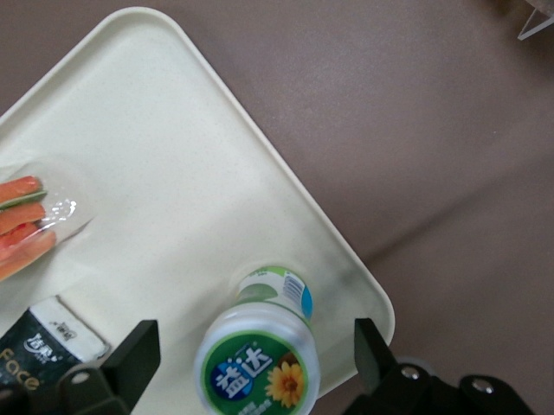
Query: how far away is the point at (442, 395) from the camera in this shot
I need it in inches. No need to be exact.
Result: About 4 in
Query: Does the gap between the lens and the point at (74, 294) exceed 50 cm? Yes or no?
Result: No
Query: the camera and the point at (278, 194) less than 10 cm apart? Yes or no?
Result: No
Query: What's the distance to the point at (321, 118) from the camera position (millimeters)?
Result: About 205 mm
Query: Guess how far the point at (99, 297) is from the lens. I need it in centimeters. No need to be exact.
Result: About 23 cm
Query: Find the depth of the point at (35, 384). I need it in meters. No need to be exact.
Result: About 0.21 m
